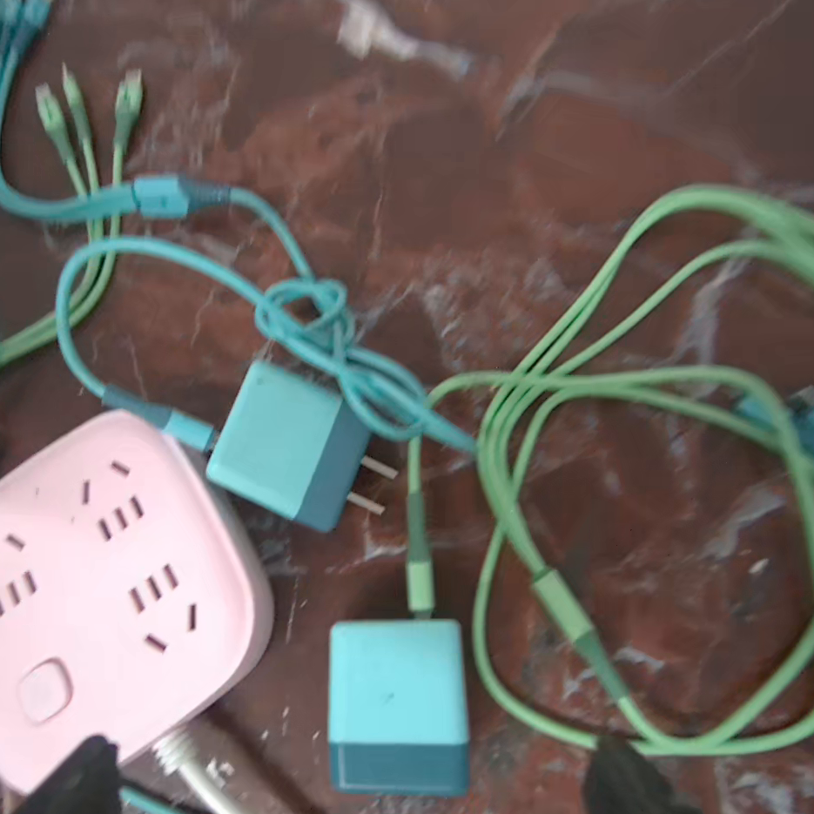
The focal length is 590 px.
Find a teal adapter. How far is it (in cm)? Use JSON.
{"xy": [399, 740], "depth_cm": 17.2}
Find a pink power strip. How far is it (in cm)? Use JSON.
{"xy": [103, 606], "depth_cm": 19.1}
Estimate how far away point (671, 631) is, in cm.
19.3
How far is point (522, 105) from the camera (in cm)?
25.0
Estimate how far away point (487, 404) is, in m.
0.221
